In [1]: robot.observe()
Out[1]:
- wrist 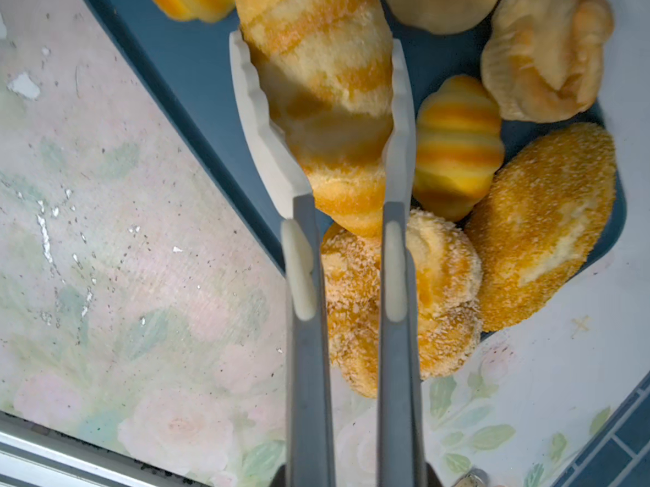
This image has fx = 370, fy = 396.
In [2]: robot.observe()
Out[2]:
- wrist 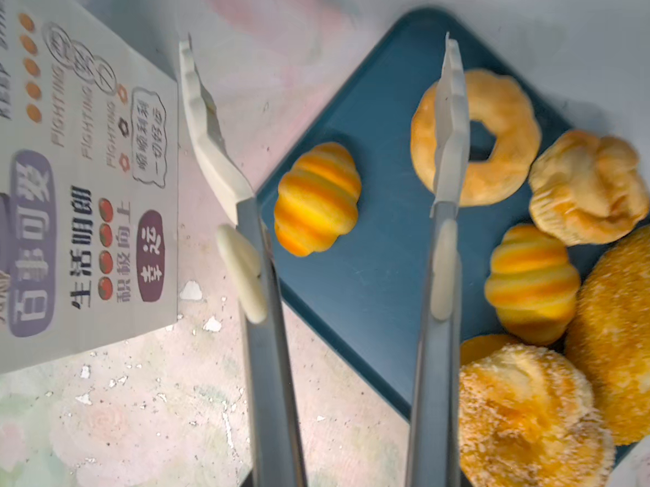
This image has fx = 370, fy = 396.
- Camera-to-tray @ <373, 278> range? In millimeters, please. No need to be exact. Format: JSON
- {"value_mm": 330}
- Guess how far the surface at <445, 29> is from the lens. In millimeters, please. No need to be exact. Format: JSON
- {"value_mm": 329}
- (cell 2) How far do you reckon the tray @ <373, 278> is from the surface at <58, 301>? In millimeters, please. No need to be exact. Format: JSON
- {"value_mm": 224}
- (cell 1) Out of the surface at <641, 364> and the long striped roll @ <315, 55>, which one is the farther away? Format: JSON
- {"value": "surface at <641, 364>"}
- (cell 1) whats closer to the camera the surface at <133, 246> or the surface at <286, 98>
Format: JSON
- {"value": "surface at <286, 98>"}
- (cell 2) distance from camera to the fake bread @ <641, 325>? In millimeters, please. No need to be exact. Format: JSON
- {"value_mm": 249}
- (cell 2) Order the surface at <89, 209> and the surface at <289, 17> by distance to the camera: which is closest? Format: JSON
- {"value": "surface at <89, 209>"}
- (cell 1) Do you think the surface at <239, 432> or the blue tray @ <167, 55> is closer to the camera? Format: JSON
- {"value": "blue tray @ <167, 55>"}
